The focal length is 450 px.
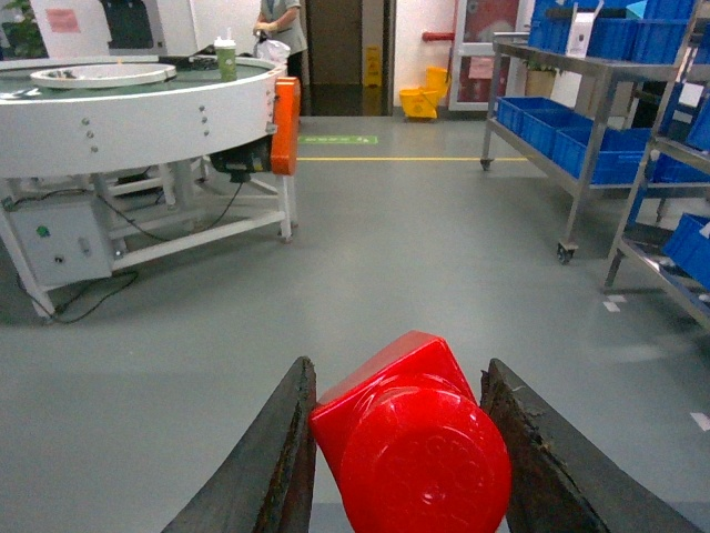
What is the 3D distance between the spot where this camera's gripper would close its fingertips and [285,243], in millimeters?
2361

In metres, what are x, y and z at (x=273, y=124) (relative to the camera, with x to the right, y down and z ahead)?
(-0.394, -0.688, 2.000)

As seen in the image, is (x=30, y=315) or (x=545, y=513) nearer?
(x=545, y=513)

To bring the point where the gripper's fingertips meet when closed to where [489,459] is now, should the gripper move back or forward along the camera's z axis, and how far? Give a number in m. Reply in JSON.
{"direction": "back", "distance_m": 0.034}

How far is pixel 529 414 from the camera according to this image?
0.077 meters

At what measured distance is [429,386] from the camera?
76 millimetres

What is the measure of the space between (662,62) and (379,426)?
8.002 ft

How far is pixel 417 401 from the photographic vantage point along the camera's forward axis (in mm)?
70

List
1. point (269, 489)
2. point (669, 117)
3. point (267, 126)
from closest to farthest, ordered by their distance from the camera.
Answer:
point (269, 489) → point (669, 117) → point (267, 126)

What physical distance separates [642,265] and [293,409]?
198.6cm

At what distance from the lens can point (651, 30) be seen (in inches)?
77.29

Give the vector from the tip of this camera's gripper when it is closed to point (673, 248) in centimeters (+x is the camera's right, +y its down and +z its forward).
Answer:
(120.1, -13.9, 161.1)

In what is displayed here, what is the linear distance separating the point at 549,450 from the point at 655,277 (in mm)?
1915

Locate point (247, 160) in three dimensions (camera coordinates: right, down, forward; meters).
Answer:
(-0.519, -0.539, 2.043)

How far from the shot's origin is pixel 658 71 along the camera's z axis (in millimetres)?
1771

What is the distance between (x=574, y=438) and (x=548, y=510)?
0.54 inches

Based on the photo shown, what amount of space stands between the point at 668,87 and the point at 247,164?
1696 millimetres

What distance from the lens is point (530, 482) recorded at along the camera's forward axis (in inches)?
2.61

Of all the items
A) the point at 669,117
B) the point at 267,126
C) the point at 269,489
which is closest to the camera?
the point at 269,489

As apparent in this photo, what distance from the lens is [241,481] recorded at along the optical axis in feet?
0.215

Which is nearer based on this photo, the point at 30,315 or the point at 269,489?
the point at 269,489

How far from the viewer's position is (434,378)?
0.084m

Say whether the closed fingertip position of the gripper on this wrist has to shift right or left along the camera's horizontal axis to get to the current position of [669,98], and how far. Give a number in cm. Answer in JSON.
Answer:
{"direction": "right", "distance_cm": 108.7}

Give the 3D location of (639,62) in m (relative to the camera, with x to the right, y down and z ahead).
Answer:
(1.286, -0.996, 2.044)

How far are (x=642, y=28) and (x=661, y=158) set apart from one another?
595 millimetres

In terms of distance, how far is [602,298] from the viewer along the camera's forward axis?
1.971 m

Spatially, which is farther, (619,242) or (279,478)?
(619,242)
